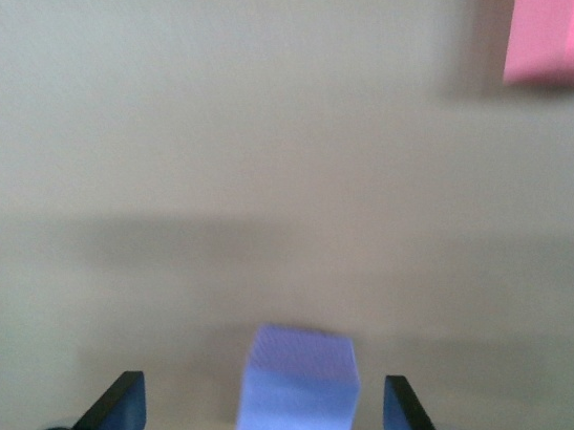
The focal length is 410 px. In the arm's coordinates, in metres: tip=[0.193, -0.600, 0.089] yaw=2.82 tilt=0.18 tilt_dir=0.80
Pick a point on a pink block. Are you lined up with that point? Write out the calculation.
Pink block: at (566, 37)
Spot straight below the gripper: (286, 302)
Offset right in the picture ≈ 0.118 m
Offset up in the picture ≈ 0.137 m
Picture right, in the arm's axes = (cos(yaw), sin(yaw)) = (cos(2.82), sin(2.82)) = (-0.949, 0.316)
Picture up, in the arm's axes = (-sin(yaw), cos(yaw)) = (-0.316, -0.949)
Move = offset right × picture right + offset up × picture up = 0.118 × (-0.949, 0.316) + 0.137 × (-0.316, -0.949) = (-0.155, -0.093) m
New position = tip + move = (0.193, -0.600) + (-0.155, -0.093) = (0.038, -0.693) m
Length of the move = √((-0.155)² + (-0.093)²) = 0.181 m
Lined up (within 0.02 m)? 0.181 ≥ 0.02, so no
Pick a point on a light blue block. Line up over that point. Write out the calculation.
Light blue block: at (300, 391)
Spot straight below the gripper: (286, 302)
Offset right in the picture ≈ 0.013 m
Offset up in the picture ≈ -0.022 m
Picture right, in the arm's axes = (cos(yaw), sin(yaw)) = (cos(2.82), sin(2.82)) = (-0.949, 0.316)
Picture up, in the arm's axes = (-sin(yaw), cos(yaw)) = (-0.316, -0.949)
Move = offset right × picture right + offset up × picture up = 0.013 × (-0.949, 0.316) + (-0.022) × (-0.316, -0.949) = (-0.005, 0.025) m
New position = tip + move = (0.193, -0.600) + (-0.005, 0.025) = (0.188, -0.575) m
Length of the move = √((-0.005)² + 0.025²) = 0.025 m
Already lined up (within 0.02 m)? 0.025 ≥ 0.02, so no
